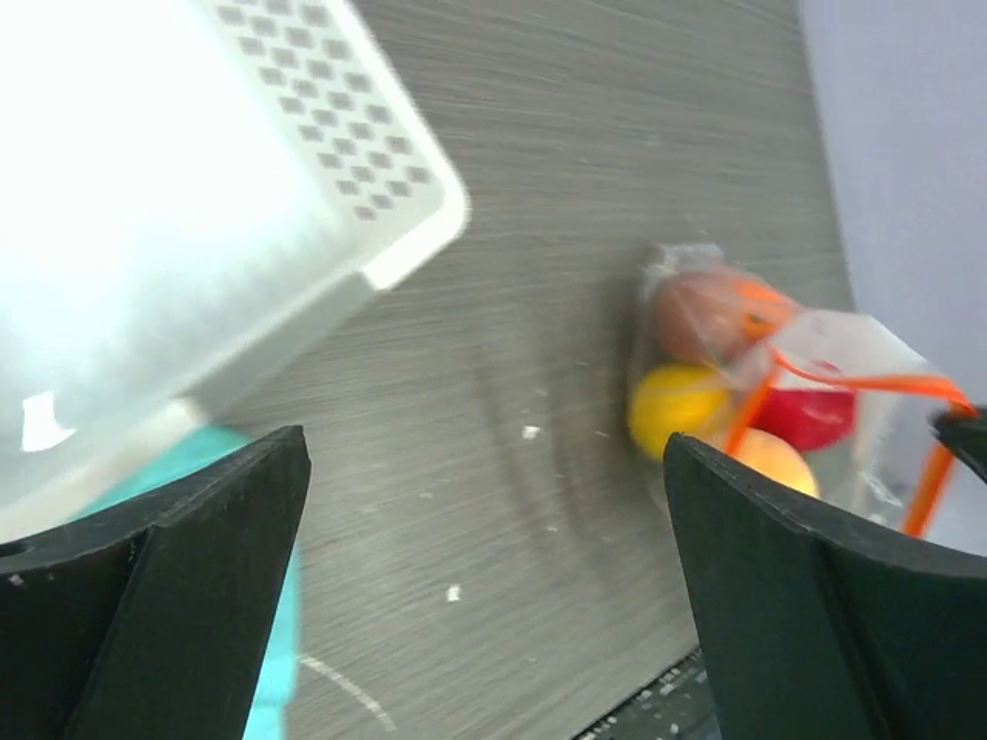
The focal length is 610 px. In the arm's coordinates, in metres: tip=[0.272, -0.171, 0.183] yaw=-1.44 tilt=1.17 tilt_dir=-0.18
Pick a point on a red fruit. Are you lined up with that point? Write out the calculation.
Red fruit: at (813, 420)
Going straight down, the gripper lands at: (272, 461)
Gap right in the picture ≈ 0.276 m
Gap up in the picture ≈ 0.029 m
Picture right, in the arm's axes = (cos(yaw), sin(yaw)) = (cos(-1.44), sin(-1.44)) = (0.130, -0.991)
Picture up, in the arm's axes = (-sin(yaw), cos(yaw)) = (0.991, 0.130)
Move = gap right * picture right + gap up * picture up = 0.276 * (0.130, -0.991) + 0.029 * (0.991, 0.130) = (0.065, -0.270) m
New position = tip + move = (0.272, -0.171) + (0.065, -0.270) = (0.337, -0.441) m
Distance to move = sqrt(0.065^2 + (-0.270)^2) = 0.278 m
Lined up (within 0.02 m)? 0.278 >= 0.02, so no
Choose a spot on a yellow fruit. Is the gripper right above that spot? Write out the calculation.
Yellow fruit: at (680, 396)
Going straight down, the gripper lands at: (272, 461)
Gap right in the picture ≈ 0.237 m
Gap up in the picture ≈ 0.046 m
Picture right, in the arm's axes = (cos(yaw), sin(yaw)) = (cos(-1.44), sin(-1.44)) = (0.130, -0.991)
Picture up, in the arm's axes = (-sin(yaw), cos(yaw)) = (0.991, 0.130)
Move = gap right * picture right + gap up * picture up = 0.237 * (0.130, -0.991) + 0.046 * (0.991, 0.130) = (0.076, -0.229) m
New position = tip + move = (0.272, -0.171) + (0.076, -0.229) = (0.348, -0.400) m
Distance to move = sqrt(0.076^2 + (-0.229)^2) = 0.241 m
Lined up (within 0.02 m)? 0.241 >= 0.02, so no
